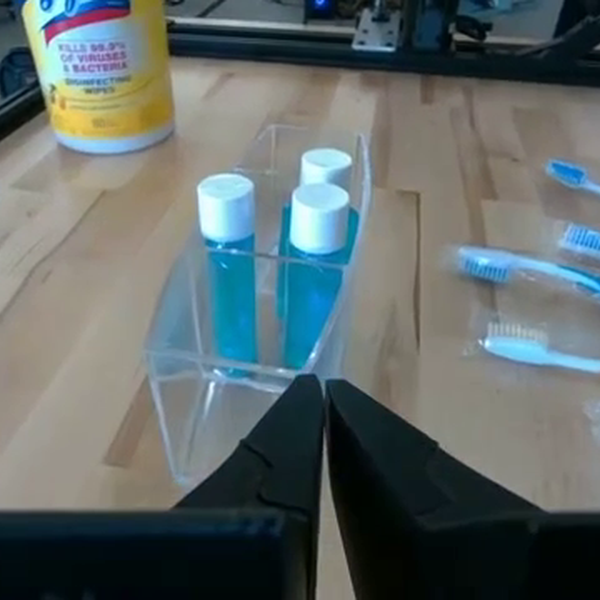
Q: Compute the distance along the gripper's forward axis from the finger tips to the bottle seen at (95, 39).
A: 33cm
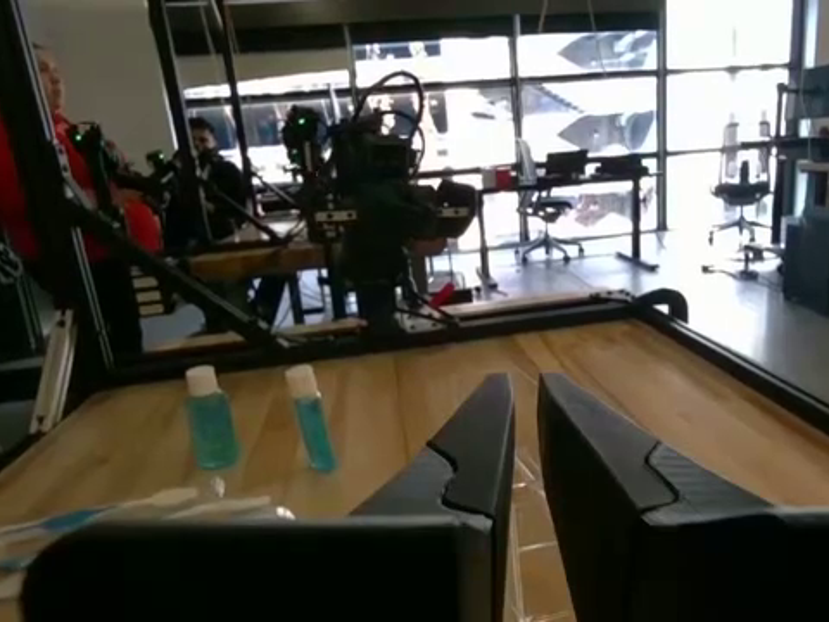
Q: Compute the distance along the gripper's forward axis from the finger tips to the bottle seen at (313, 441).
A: 31cm
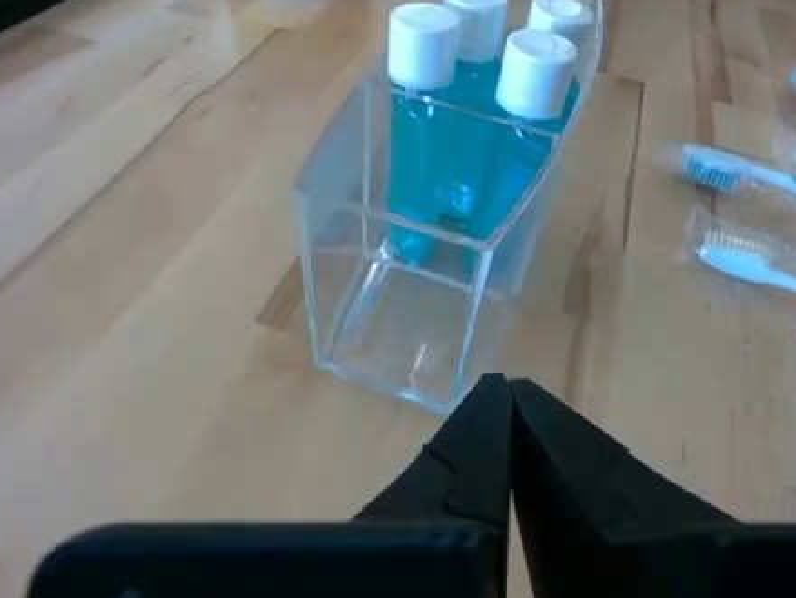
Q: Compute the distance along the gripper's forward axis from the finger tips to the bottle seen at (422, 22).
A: 11cm
